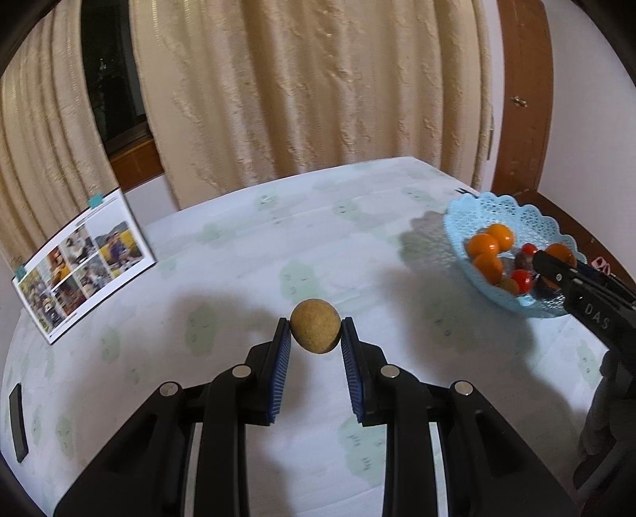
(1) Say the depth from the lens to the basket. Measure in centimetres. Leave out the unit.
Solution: 26.5
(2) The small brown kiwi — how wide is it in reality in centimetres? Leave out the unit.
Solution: 2.4
